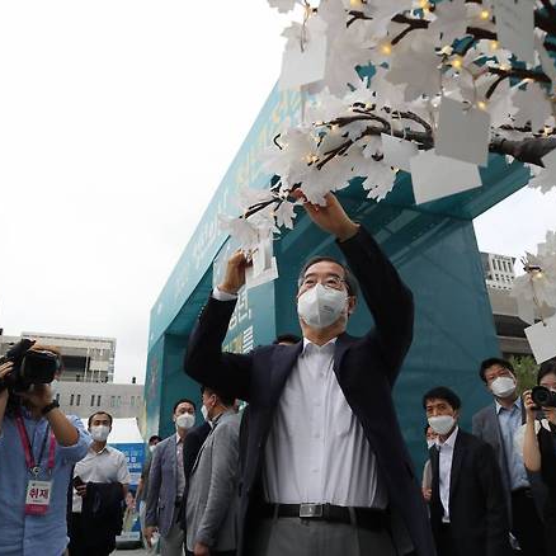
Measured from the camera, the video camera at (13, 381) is 217 centimeters away.
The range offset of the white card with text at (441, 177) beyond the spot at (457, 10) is 14 centimeters.
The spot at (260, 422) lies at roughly 160 centimeters from the camera.
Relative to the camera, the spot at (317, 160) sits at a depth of 120 centimeters.
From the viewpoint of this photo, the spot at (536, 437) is 251 centimeters away.
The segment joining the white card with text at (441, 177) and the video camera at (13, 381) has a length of 180 centimeters.
